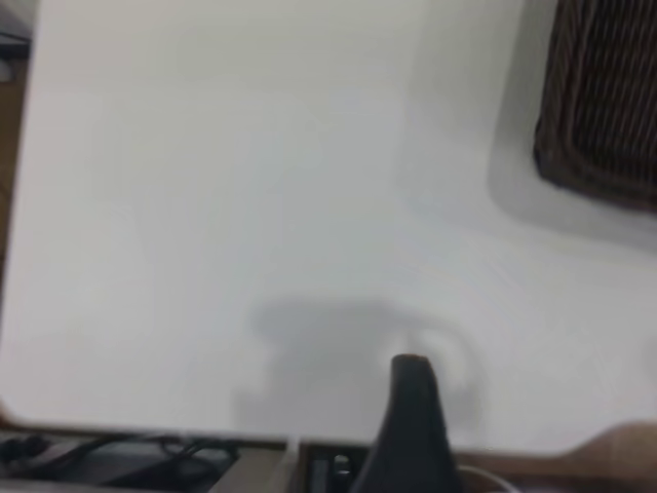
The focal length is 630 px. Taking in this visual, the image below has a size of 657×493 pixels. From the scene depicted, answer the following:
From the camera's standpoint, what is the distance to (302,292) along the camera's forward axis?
0.456m

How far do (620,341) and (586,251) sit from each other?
66mm

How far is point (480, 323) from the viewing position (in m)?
0.444

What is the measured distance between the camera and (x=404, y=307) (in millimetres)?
449

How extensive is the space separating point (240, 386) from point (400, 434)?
1.217 feet

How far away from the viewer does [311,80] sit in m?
0.474

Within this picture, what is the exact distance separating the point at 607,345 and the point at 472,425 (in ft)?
0.353

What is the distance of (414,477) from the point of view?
0.275ft

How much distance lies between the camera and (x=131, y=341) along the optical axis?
1.511 ft

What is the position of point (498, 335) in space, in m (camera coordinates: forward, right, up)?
(0.442, 0.114, -0.057)

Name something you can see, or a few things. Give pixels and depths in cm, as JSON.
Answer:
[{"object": "brownish floor", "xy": [615, 457], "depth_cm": 42.9}]

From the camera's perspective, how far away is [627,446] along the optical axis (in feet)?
1.405

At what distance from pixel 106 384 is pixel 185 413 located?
0.203 ft

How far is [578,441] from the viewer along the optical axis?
1.411ft

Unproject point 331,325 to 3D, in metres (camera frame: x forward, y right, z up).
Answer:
(0.452, -0.003, -0.051)
